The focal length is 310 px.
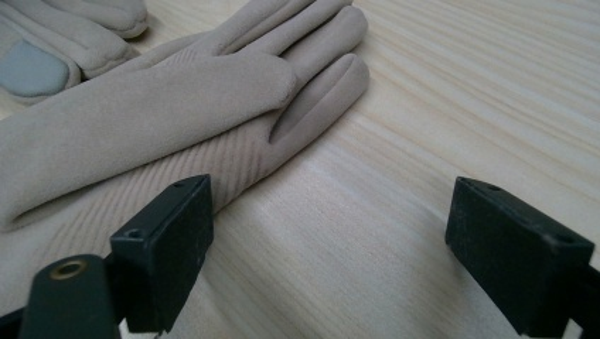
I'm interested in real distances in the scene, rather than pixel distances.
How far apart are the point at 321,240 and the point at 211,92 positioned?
6.3cm

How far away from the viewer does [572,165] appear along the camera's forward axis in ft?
0.379

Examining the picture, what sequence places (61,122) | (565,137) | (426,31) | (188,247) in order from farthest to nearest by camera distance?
(426,31) → (565,137) → (61,122) → (188,247)

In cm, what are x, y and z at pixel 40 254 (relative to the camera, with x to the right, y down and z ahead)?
(-6.8, 2.2, 8.0)

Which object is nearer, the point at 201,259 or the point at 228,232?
the point at 201,259

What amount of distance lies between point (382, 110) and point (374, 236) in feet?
0.181

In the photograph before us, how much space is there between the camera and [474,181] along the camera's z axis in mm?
84

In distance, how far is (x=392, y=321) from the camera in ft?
0.299

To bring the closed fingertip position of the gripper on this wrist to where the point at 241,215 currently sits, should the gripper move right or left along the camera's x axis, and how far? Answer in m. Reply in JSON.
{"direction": "left", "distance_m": 0.029}

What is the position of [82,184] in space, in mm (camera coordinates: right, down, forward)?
(-62, 4, 87)

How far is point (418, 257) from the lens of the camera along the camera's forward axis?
3.94 inches

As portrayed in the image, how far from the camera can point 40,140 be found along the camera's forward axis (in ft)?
0.311

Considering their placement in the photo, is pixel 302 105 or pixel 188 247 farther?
pixel 302 105

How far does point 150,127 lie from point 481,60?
146mm

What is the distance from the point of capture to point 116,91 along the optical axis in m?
0.103

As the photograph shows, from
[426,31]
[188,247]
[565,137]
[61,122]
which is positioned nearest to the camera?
[188,247]

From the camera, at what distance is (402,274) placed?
9.7 centimetres

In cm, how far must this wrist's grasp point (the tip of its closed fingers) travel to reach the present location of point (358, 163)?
1.8

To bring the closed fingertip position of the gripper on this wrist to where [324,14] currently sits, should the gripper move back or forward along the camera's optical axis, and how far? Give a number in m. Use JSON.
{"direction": "forward", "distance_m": 0.022}

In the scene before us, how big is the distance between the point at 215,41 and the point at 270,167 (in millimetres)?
57

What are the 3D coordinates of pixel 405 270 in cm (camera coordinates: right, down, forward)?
(3.4, 3.2, 9.8)

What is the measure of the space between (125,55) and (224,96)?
0.069 m

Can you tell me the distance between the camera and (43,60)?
0.131m

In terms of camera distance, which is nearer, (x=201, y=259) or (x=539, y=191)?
(x=201, y=259)

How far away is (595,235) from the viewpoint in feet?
0.338

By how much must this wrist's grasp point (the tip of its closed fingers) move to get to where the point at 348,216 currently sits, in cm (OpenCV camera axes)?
(0.8, 0.8, -0.5)

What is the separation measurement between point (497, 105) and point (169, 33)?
0.516 ft
